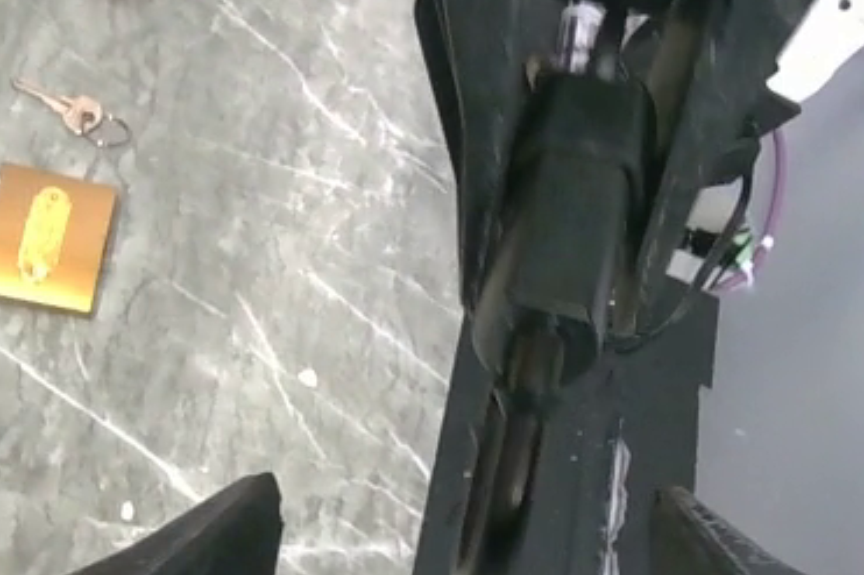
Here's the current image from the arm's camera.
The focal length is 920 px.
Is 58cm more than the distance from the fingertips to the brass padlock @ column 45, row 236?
yes
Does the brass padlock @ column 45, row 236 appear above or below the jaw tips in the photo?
above
